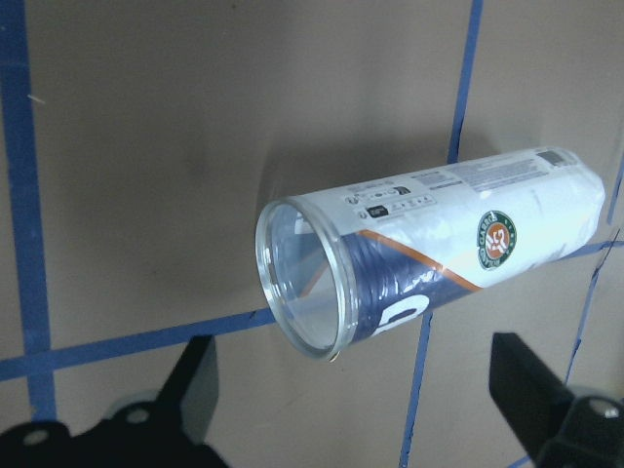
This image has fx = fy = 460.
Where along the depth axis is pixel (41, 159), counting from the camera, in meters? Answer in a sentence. From the lens, pixel (41, 159) is about 0.175 m away.
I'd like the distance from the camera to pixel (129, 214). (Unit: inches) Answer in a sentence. Measured from the camera, pixel (129, 214) is 7.8 in away.
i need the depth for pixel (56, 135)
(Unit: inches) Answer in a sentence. From where the picture was taken, pixel (56, 135) is about 6.9 in away.
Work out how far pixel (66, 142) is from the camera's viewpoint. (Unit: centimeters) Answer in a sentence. Pixel (66, 142) appears at a camera distance of 17.8 cm.
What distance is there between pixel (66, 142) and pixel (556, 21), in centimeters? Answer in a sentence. In the real scene, pixel (66, 142) and pixel (556, 21) are separated by 32.0 cm, point to point.
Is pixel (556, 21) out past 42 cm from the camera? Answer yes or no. no
